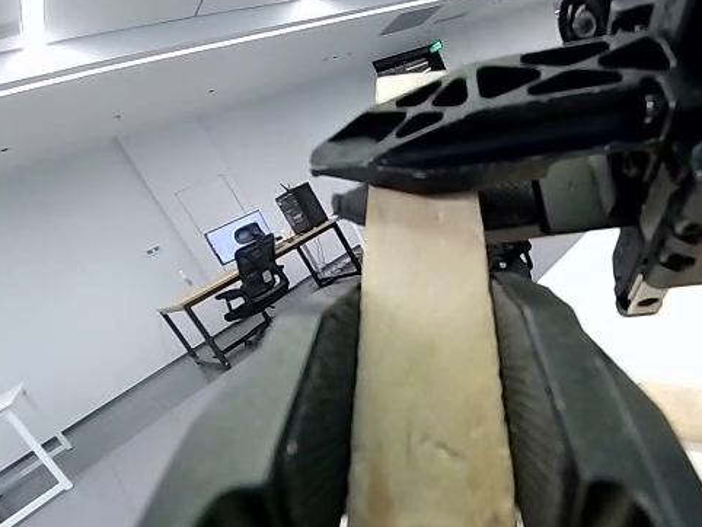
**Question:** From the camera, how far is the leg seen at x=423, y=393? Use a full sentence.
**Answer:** In this image, the depth of the leg seen at x=423, y=393 is roughly 7.6 centimeters.

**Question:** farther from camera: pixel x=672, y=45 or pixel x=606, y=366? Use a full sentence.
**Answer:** Measured from the camera, the farther of pixel x=672, y=45 and pixel x=606, y=366 is pixel x=672, y=45.

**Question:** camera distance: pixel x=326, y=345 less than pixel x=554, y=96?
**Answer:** yes

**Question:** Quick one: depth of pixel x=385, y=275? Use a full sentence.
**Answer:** The distance between the lens and pixel x=385, y=275 is 8.9 centimeters.

